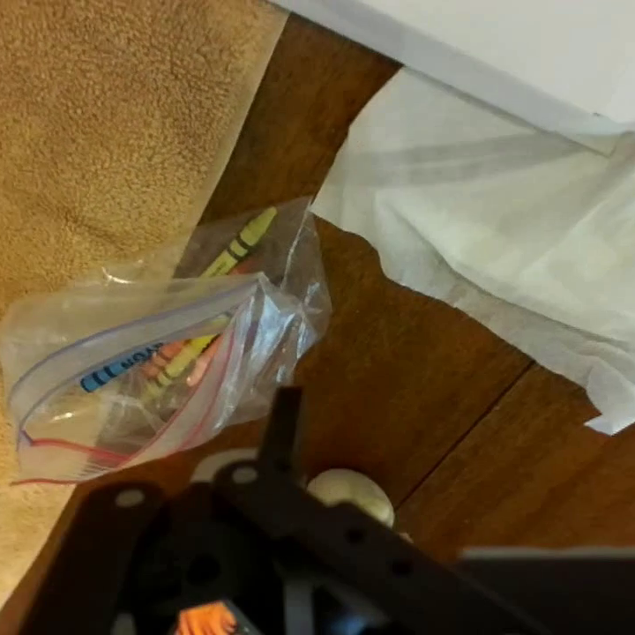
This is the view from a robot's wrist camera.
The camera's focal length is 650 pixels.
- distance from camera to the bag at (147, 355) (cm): 23.8
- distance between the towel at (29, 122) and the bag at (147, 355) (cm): 10.6
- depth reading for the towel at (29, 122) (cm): 25.4
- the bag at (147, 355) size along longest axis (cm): 13.5
